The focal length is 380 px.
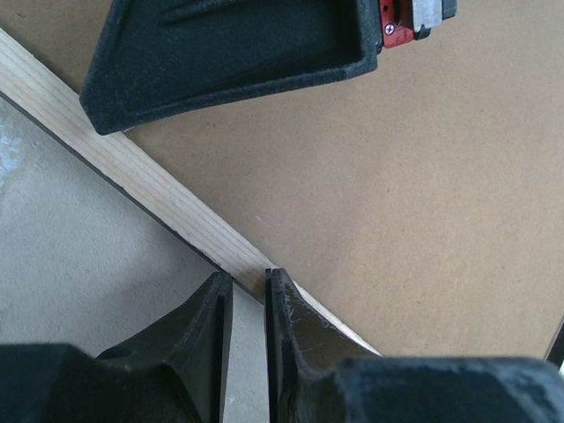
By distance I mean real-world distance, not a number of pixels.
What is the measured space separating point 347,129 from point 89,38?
0.110m

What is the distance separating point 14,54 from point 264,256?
10.6cm

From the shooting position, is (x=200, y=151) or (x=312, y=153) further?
(x=312, y=153)

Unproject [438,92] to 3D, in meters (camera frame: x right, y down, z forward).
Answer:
(0.084, -0.063, 0.205)

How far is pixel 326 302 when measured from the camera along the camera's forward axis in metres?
0.175

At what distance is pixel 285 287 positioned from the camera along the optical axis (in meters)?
0.120

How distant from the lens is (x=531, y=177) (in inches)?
9.73

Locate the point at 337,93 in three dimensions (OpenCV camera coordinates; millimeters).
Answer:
(25, -53, 173)

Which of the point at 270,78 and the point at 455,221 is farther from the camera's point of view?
the point at 455,221

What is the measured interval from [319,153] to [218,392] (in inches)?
4.20

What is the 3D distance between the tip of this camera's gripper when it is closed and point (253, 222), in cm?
2.4

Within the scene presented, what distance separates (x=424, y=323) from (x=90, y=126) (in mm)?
185

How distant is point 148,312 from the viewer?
147 mm

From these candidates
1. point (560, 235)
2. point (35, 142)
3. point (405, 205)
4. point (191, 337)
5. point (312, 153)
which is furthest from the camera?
point (560, 235)

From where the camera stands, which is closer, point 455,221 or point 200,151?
point 200,151

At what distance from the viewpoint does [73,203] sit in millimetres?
133

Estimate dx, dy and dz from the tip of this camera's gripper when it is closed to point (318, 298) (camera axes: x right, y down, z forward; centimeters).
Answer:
(2.9, 1.3, 2.5)

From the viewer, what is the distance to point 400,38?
0.095 meters

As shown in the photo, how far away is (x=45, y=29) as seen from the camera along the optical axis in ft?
0.390

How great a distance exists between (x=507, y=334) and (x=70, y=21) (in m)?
0.282

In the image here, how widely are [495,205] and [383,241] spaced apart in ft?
0.297

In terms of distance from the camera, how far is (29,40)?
4.58 inches

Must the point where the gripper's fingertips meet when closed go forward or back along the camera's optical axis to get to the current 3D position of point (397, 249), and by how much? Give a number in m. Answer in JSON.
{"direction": "forward", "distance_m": 0.047}

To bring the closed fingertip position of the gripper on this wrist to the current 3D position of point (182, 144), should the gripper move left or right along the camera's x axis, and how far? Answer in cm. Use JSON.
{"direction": "left", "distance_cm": 2.5}

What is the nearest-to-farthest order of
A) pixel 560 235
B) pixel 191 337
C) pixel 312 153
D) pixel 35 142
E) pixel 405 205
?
1. pixel 191 337
2. pixel 35 142
3. pixel 312 153
4. pixel 405 205
5. pixel 560 235

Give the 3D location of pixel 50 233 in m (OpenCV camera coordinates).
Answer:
(-0.082, 0.008, 0.130)

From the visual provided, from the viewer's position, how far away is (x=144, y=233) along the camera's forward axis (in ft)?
0.474
